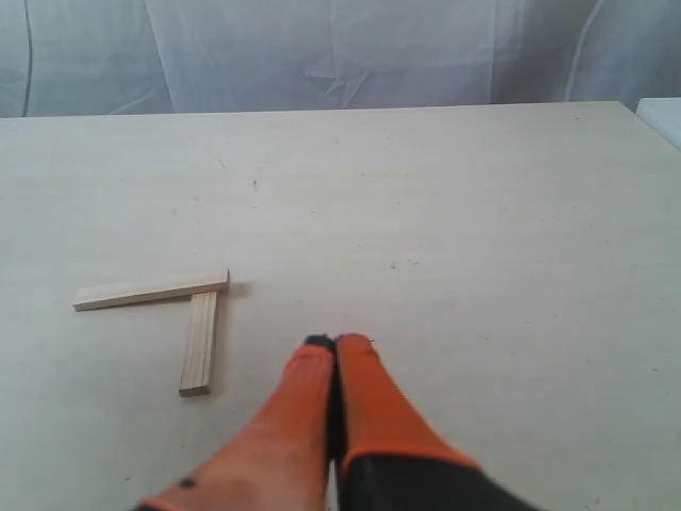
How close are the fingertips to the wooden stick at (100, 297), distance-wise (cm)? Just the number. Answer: 32.2
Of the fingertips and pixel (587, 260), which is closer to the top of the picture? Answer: pixel (587, 260)
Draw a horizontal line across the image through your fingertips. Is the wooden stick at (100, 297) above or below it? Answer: above
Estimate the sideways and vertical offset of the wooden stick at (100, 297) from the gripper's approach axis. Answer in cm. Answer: left 17.3 and down 10.8
